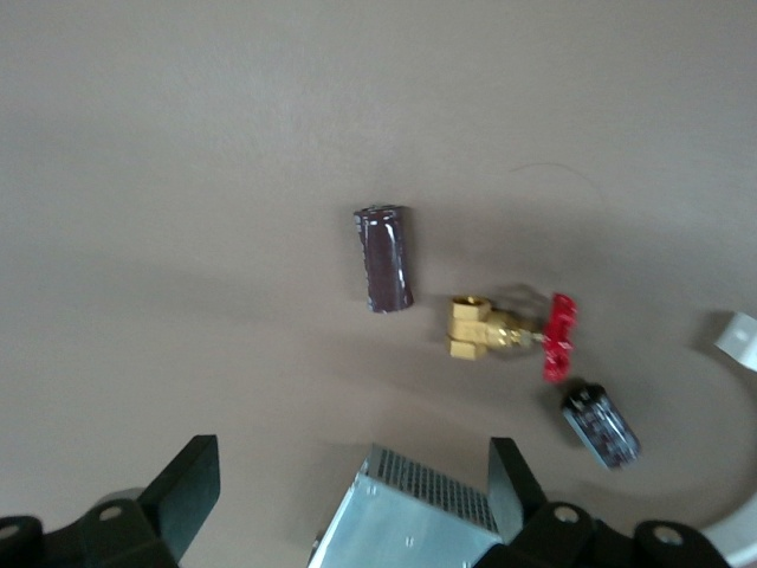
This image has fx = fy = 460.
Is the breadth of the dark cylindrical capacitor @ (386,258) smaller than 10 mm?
No
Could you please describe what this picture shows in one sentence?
Open black gripper jaws appear at the bottom edge, with two dark shiny cylinders, a brass valve with a red handle, a silvery metal box with a perforated side and a partly visible white object at the right.
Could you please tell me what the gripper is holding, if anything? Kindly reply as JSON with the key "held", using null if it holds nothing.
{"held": null}
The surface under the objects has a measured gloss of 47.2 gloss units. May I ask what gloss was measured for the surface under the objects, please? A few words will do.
47.2 gloss units
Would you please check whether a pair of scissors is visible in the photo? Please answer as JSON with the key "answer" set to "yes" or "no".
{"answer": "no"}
